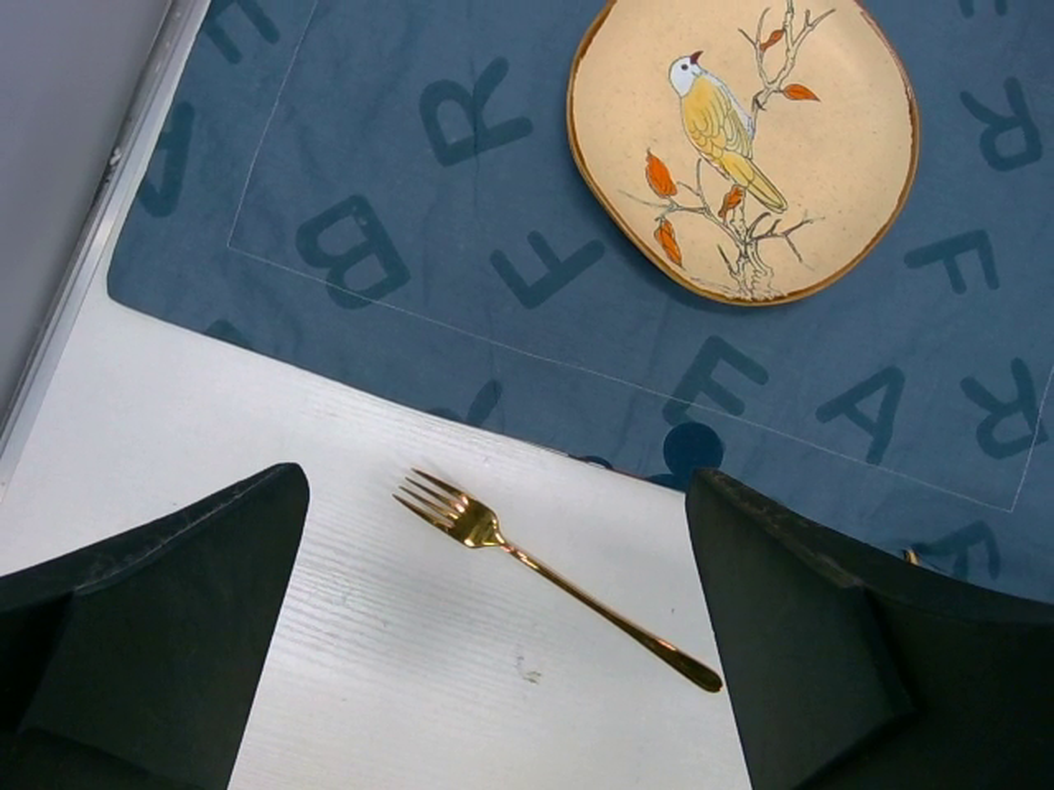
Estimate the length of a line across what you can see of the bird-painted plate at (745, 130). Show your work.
Physical span ≈ 19.7 cm
Edges: (573, 152), (916, 152)
Apparent span = 916 - 573 = 343 px
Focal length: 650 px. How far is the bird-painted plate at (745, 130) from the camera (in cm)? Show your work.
Distance = focal length · physical span / apparent span = 650 · 19.7 / 343 = 37.3 cm
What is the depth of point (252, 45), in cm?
33.8
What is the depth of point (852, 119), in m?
0.367
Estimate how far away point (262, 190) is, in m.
0.336
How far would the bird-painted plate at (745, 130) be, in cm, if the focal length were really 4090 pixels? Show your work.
Distance = focal length · physical span / apparent span = 4090 · 19.7 / 343 = 234.9 cm
